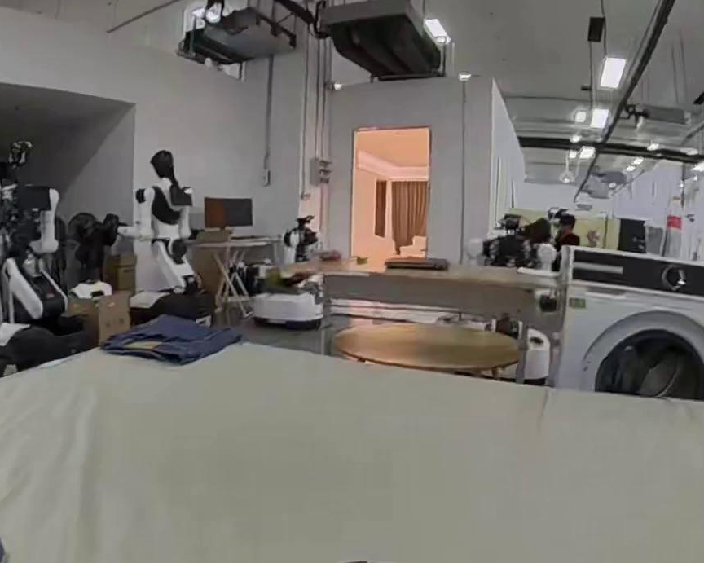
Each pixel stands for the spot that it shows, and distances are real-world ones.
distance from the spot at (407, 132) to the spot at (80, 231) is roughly 4.37 meters
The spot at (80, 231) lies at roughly 4.29 meters from the camera.
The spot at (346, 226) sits 6.71 meters from the camera.
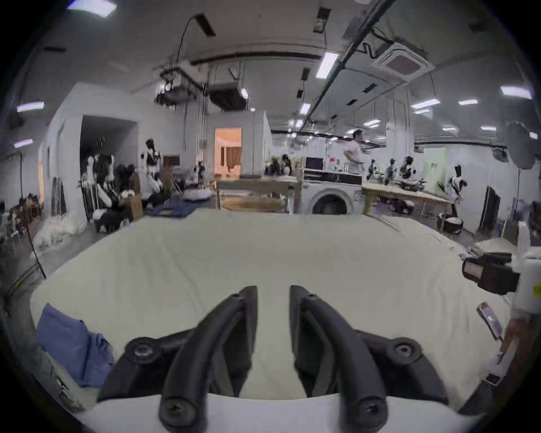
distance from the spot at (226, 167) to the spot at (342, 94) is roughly 7.12 meters
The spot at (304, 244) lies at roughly 0.61 meters from the camera.
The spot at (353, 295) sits 0.33 meters from the camera.
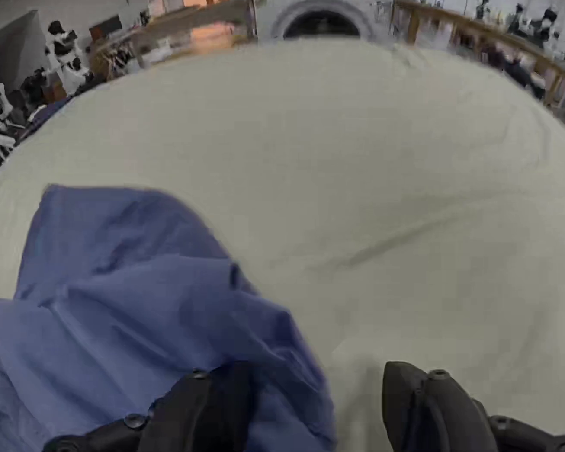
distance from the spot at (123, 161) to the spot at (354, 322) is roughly 0.29 meters
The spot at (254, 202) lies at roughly 0.18 meters from the camera.
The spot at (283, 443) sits 0.07 meters from the camera.
